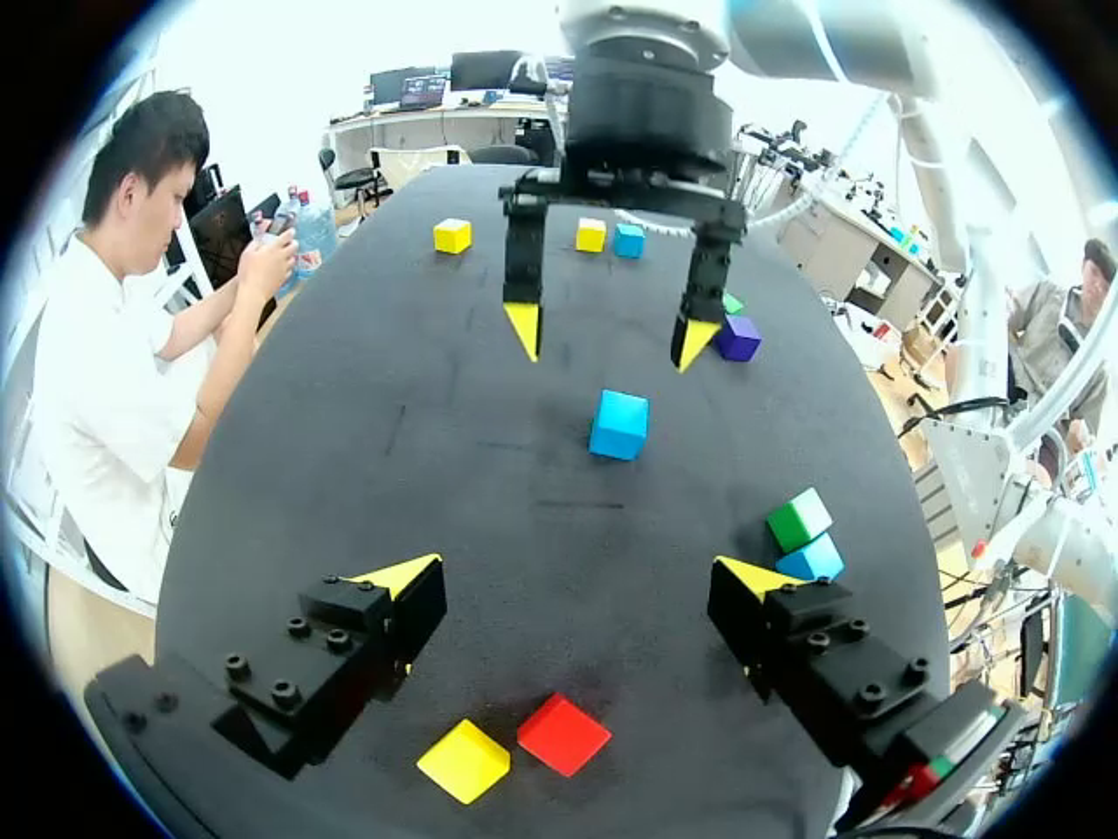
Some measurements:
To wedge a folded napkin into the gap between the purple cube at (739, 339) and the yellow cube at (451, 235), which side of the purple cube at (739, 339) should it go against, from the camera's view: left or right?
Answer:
Left
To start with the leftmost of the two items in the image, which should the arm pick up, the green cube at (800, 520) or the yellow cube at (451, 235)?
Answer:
The yellow cube
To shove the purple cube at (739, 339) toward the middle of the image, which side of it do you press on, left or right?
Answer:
Right
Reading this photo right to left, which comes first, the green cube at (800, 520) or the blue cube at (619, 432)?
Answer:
The green cube
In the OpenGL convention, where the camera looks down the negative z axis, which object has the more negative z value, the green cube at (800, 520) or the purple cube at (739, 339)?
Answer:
The purple cube
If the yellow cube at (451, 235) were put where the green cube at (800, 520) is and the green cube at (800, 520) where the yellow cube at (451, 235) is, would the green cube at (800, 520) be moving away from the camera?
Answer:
Yes
